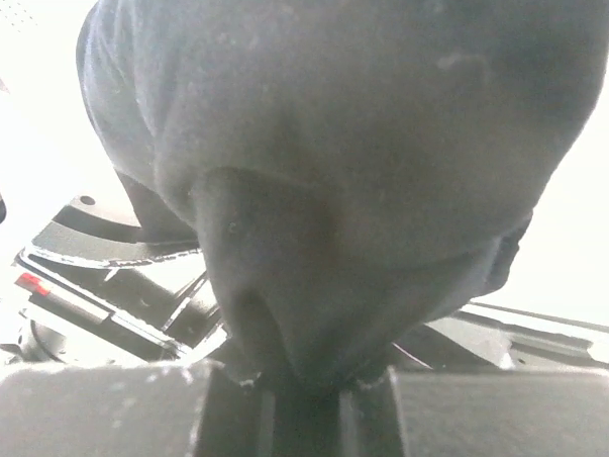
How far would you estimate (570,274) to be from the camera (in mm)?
263

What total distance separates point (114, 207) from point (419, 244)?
0.584 ft

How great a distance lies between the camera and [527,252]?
27.5 centimetres

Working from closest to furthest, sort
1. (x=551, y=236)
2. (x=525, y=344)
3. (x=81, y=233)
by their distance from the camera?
(x=81, y=233) → (x=551, y=236) → (x=525, y=344)

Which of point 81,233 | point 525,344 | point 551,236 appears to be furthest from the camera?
point 525,344

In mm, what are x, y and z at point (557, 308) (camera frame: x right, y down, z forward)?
(196, 62, 290)

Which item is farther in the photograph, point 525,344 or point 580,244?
point 525,344

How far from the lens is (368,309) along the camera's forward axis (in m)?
0.07

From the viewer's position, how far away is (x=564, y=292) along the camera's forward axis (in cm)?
27.6

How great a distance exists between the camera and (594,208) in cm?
22.1

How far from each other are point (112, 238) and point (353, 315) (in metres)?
0.17

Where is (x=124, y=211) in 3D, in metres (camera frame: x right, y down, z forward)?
(-0.095, -0.009, 0.202)

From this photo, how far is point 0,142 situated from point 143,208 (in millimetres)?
74

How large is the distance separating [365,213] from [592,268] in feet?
0.83

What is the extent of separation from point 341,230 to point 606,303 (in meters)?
0.28

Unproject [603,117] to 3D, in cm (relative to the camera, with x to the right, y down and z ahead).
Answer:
(15.0, -5.5, 18.9)

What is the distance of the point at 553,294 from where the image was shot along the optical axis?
0.28m

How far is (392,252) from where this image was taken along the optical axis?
0.07m

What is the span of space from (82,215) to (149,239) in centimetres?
3.5

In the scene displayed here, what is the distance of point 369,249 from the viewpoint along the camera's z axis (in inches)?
2.79

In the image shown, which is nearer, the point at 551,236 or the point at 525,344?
the point at 551,236

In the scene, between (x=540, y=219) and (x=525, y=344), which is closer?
(x=540, y=219)

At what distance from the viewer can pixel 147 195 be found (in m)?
0.20
